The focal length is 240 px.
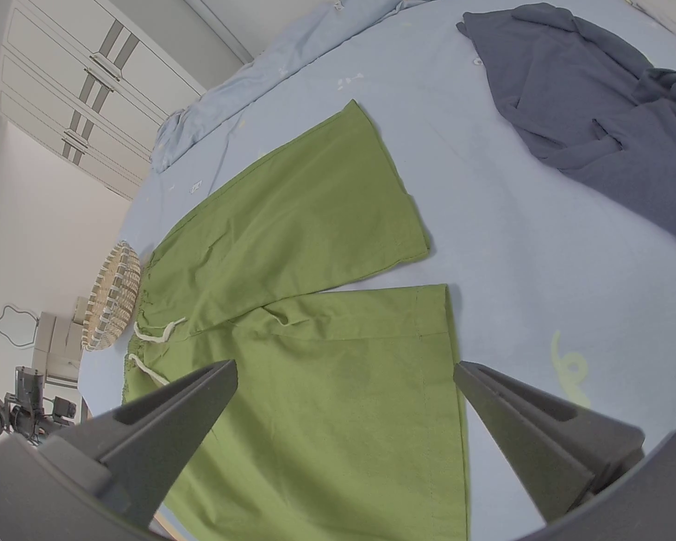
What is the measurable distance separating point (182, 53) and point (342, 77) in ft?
3.891

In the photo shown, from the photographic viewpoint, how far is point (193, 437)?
0.059 meters

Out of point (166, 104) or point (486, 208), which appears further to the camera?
point (166, 104)

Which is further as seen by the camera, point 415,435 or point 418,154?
point 418,154

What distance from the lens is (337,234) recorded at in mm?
207

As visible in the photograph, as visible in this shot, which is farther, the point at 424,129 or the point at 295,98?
the point at 295,98

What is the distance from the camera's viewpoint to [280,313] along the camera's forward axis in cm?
21.5

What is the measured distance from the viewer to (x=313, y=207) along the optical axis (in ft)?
0.727

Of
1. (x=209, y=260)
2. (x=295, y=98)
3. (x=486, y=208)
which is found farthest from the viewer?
(x=295, y=98)

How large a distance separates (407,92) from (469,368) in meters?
0.314

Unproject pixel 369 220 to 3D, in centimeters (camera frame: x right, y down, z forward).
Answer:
(2.7, -4.3, 20.2)

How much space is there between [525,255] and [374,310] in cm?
11.4

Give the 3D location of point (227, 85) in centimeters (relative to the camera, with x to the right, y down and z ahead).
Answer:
(-34.8, -56.4, 57.8)

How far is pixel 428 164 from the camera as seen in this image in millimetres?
203

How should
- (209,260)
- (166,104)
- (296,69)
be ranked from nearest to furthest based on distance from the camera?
(209,260) → (296,69) → (166,104)

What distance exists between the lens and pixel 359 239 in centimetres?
19.9

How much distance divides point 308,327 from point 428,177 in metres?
0.168

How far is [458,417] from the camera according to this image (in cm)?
12.7

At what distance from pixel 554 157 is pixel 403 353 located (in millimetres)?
190

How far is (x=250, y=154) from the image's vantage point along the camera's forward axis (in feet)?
1.292

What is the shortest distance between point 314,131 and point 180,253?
277mm

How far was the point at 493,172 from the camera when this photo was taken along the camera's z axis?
0.550 ft

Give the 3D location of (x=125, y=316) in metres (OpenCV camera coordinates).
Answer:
(-0.444, 0.106, 0.403)
